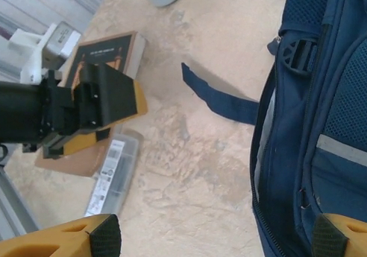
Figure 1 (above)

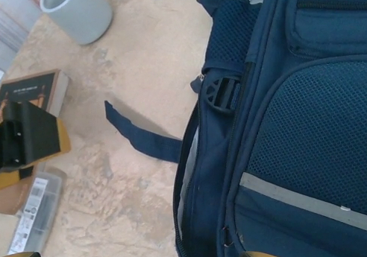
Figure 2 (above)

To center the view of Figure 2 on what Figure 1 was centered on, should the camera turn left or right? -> Left
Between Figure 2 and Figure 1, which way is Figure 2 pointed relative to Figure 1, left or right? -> Right
